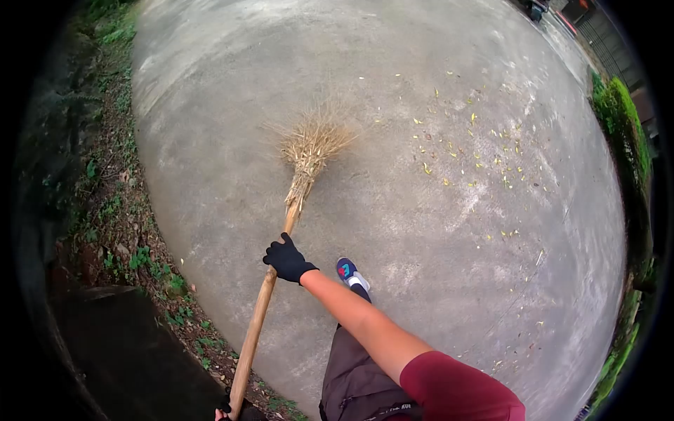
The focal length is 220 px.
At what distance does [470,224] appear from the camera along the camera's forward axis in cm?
119.0

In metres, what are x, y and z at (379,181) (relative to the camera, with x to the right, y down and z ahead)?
(0.241, -0.149, 1.229)

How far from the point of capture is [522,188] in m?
1.229

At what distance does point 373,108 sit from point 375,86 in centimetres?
19.0

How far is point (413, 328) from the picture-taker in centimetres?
113.3

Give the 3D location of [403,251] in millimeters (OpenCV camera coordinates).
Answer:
(379, 258, 1193)

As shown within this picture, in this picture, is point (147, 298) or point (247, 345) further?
point (147, 298)

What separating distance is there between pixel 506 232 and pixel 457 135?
2.548 feet

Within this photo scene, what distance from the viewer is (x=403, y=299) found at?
1153mm

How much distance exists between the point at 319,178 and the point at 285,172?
204 mm

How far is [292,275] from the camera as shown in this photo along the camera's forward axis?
494 millimetres

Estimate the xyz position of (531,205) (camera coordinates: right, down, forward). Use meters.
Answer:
(1.538, -0.015, 1.206)

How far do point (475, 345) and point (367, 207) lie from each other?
1316 mm

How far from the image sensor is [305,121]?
1201mm

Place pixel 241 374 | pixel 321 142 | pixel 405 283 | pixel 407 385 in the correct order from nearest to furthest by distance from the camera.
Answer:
pixel 407 385 < pixel 241 374 < pixel 321 142 < pixel 405 283

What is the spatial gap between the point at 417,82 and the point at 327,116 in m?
0.721

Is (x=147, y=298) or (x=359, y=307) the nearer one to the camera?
(x=359, y=307)

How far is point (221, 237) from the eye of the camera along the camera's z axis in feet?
3.950

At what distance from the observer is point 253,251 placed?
1.181 m

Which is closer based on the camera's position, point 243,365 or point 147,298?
point 243,365

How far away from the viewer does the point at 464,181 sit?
1.223 m

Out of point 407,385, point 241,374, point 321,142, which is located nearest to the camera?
point 407,385

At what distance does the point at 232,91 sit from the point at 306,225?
3.872 ft
